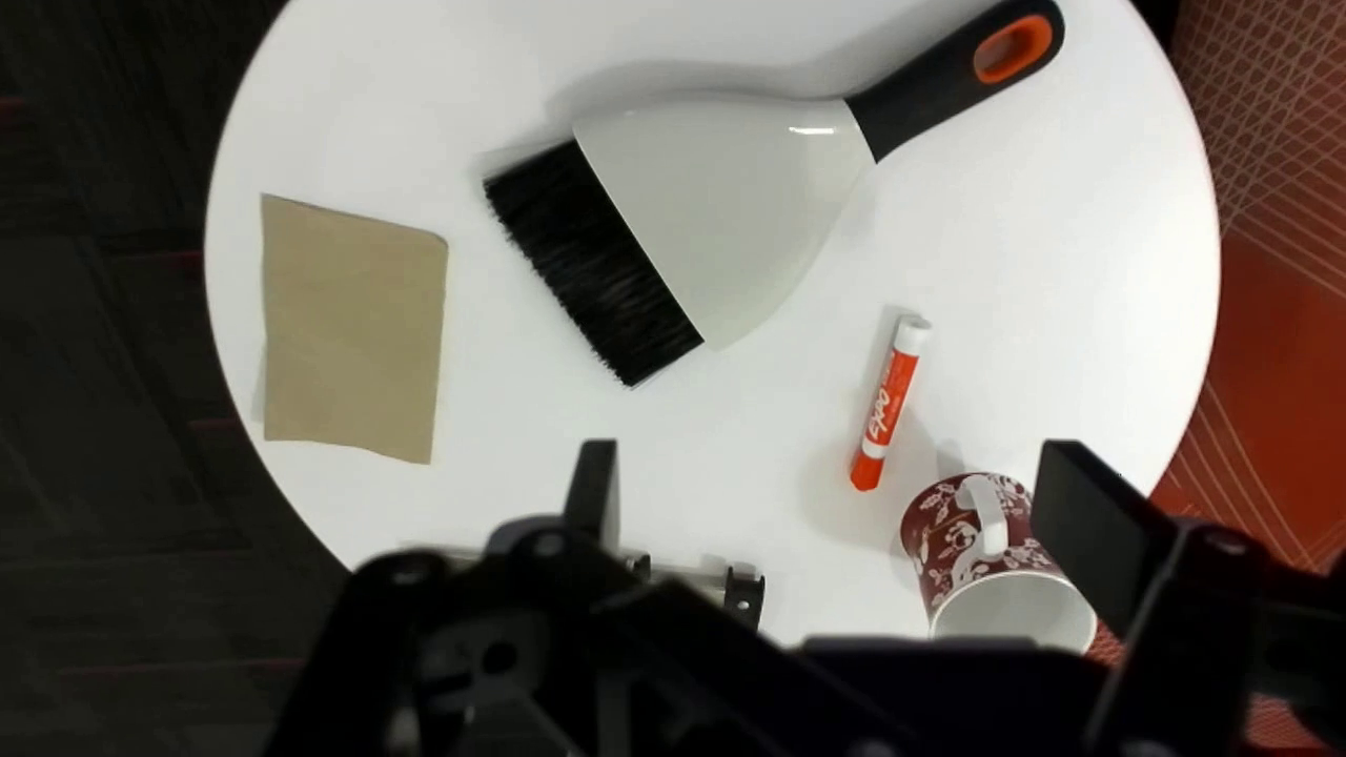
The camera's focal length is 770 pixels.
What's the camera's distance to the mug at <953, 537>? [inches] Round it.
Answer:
18 in
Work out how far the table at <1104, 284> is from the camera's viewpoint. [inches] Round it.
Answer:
17 in
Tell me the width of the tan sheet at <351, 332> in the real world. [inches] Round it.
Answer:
4 in
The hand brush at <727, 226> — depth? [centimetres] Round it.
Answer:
39 cm
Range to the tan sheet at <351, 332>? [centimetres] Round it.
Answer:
47 cm
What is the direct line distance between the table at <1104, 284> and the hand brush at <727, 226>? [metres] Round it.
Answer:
0.22 m
